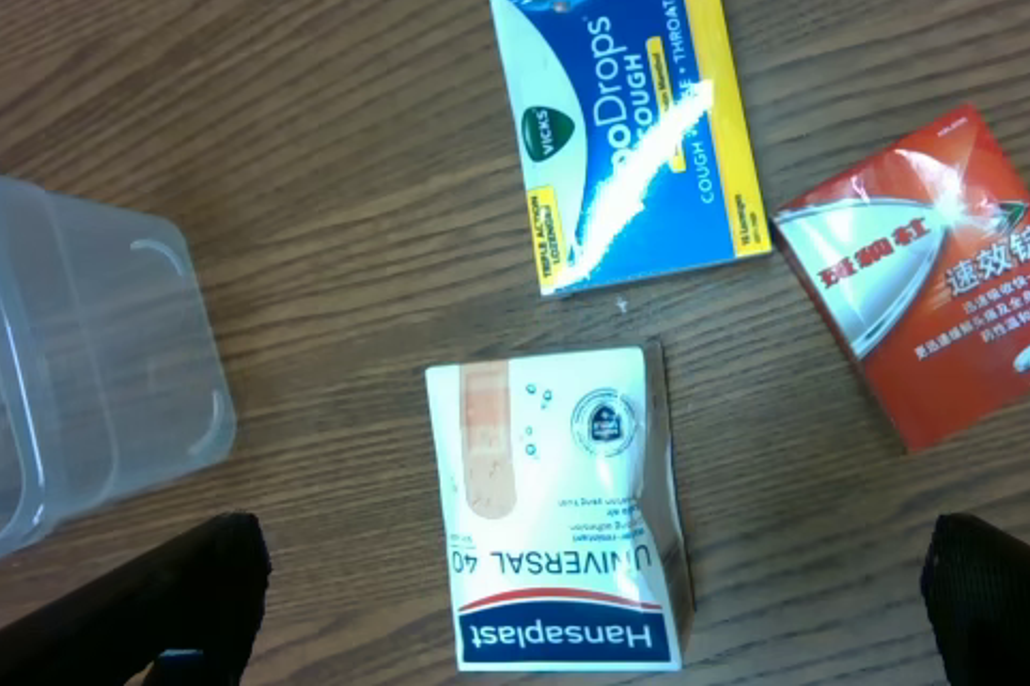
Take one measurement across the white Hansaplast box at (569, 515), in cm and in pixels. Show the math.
Actual span ≈ 8.2 cm
Opposite edges: (446, 529), (677, 504)
Apparent span = √((677 − 446)² + (529 − 504)²) = 232 px
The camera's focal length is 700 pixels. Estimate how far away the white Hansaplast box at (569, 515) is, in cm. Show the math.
Depth = focal length × actual span / apparent span = 700 × 8.2 / 232 = 24.7 cm
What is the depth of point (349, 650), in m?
0.29
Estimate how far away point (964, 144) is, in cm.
21.3
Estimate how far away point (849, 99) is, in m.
0.25
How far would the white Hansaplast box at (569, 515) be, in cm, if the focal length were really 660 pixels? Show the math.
Depth = focal length × actual span / apparent span = 660 × 8.2 / 232 = 23.3 cm
